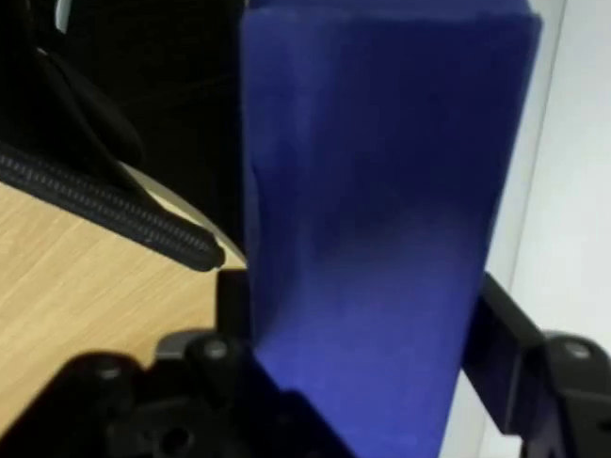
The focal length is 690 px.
(1) Say whether the block located at x=390, y=186 sits closer to the lens than the point at x=600, y=314 does.
A. Yes B. No
Solution: A
(2) i need the depth for the point at x=35, y=52
A. 53.9 cm B. 179.7 cm C. 98.4 cm
Solution: A
(3) Which is more close to camera, the point at x=506, y=424 or the point at x=226, y=366?
A. the point at x=506, y=424 B. the point at x=226, y=366
Solution: B
(4) Seen from the camera, which is farther off, the point at x=347, y=247 or the point at x=154, y=135?
A. the point at x=347, y=247 B. the point at x=154, y=135
Solution: B
(5) Camera-to-point at x=453, y=344 range?
A. 33.8 cm B. 15.7 cm
Solution: B
